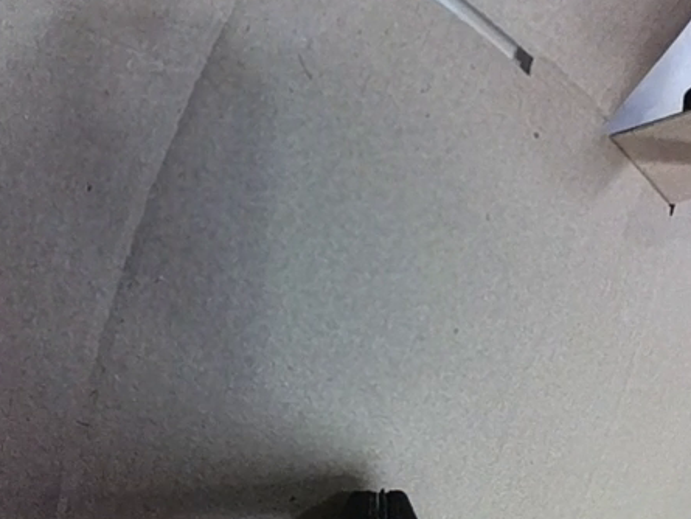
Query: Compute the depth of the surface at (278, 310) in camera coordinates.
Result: 8.3 centimetres
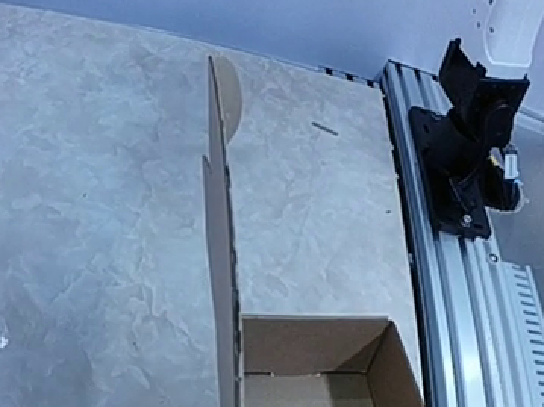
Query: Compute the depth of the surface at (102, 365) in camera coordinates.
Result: 33.0 centimetres
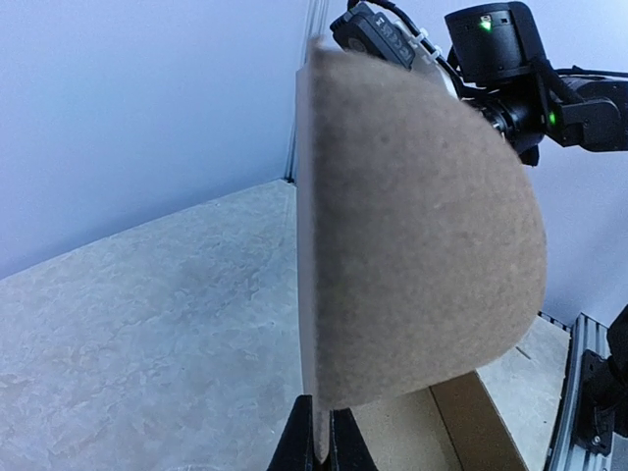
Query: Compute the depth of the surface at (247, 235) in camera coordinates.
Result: 59.5 centimetres
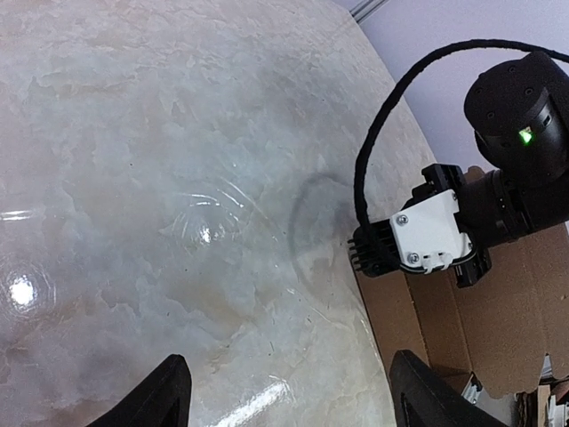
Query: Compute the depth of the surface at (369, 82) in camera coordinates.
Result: 50.5 centimetres
